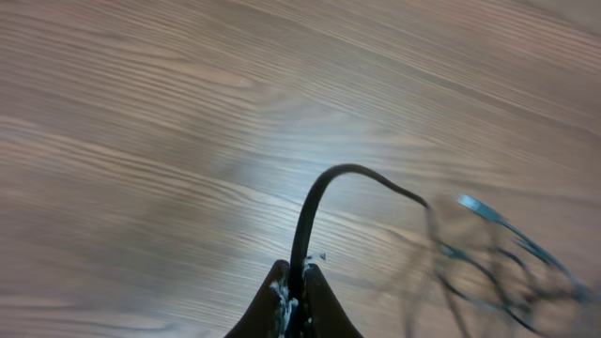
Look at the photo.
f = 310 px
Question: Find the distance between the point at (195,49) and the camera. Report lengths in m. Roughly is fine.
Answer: Roughly 0.35 m.

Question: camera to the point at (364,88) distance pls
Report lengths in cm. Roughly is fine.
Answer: Roughly 39 cm.

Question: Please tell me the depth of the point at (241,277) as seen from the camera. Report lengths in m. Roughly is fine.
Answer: Roughly 0.34 m.

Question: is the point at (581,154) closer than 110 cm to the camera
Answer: Yes.

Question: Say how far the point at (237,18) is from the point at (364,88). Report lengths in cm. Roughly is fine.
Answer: Roughly 18 cm.

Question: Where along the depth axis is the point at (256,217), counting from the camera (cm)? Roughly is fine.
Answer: Roughly 35 cm.

